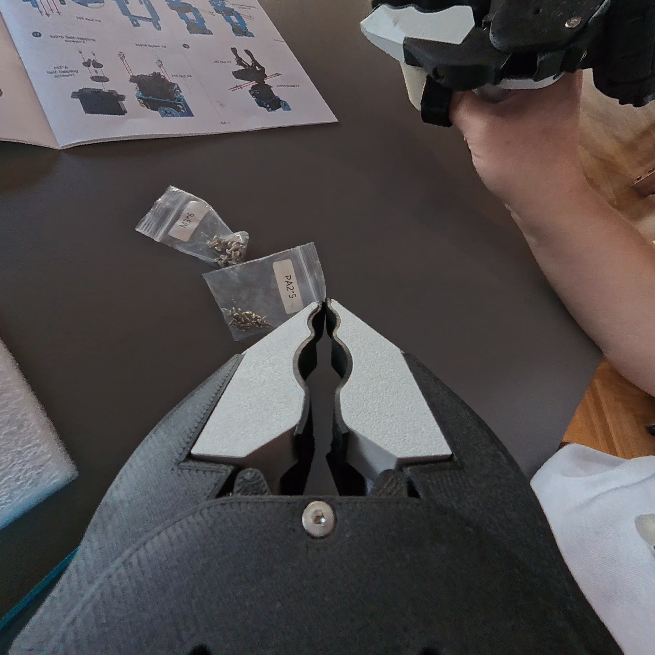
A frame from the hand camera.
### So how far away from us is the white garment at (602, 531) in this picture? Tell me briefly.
The white garment at (602, 531) has a depth from the camera of 14.7 cm.

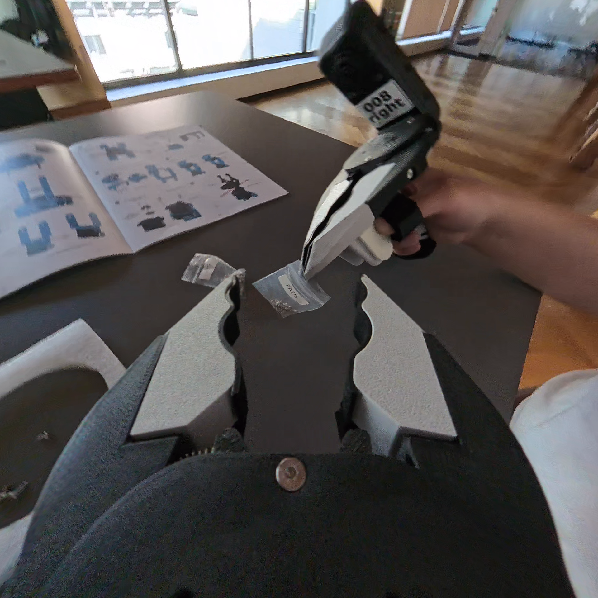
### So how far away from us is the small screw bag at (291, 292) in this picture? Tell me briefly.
The small screw bag at (291, 292) has a depth from the camera of 18.3 cm.

